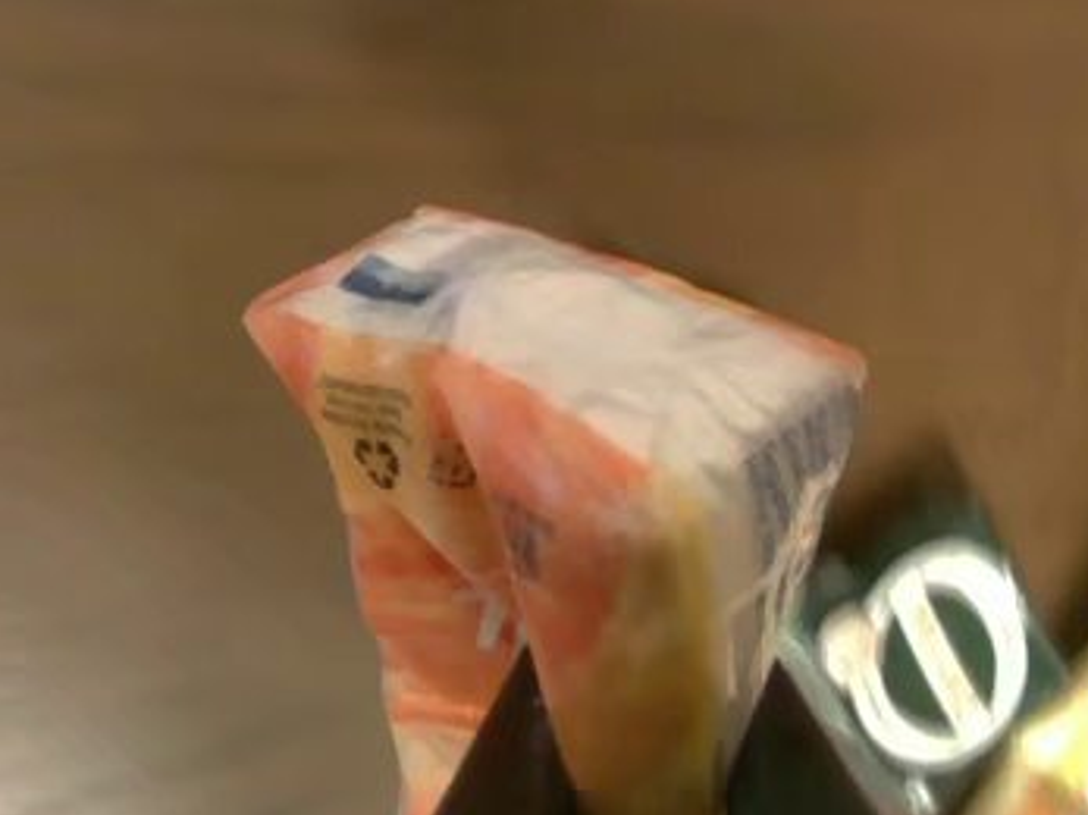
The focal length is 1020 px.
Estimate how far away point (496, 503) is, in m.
0.080
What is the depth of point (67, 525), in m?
0.227
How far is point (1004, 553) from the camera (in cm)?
31.4
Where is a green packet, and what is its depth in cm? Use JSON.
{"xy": [923, 662], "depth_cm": 28.2}
